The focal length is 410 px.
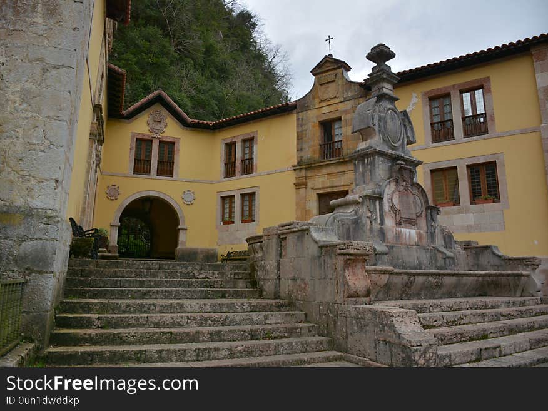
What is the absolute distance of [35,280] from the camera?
424 centimetres

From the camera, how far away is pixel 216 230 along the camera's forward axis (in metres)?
18.8

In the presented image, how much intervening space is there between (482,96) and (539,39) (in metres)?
2.24

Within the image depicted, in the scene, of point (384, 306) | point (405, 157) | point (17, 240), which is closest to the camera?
point (17, 240)

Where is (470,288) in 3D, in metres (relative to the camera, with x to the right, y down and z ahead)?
(3.60, 1.51, 7.50)

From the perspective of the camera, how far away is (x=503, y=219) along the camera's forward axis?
42.1 ft

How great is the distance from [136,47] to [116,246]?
11.5m

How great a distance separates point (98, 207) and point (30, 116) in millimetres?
13444

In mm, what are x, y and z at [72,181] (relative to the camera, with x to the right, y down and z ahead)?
(-3205, -378, 6528)

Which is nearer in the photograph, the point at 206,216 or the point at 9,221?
the point at 9,221

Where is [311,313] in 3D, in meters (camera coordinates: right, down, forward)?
(0.53, 1.51, 5.78)

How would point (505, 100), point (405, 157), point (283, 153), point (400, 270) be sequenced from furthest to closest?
point (283, 153), point (505, 100), point (405, 157), point (400, 270)

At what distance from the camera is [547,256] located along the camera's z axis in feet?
39.1

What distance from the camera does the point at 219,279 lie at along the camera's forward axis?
717 centimetres

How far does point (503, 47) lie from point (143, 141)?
14.5 meters

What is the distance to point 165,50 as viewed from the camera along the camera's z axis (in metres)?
23.1

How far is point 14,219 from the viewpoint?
427 centimetres

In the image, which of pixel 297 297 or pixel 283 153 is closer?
pixel 297 297

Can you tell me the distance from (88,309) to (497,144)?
13074mm

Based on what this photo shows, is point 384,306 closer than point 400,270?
Yes

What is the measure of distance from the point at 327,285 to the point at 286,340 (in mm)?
917

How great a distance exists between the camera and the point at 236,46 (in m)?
30.5
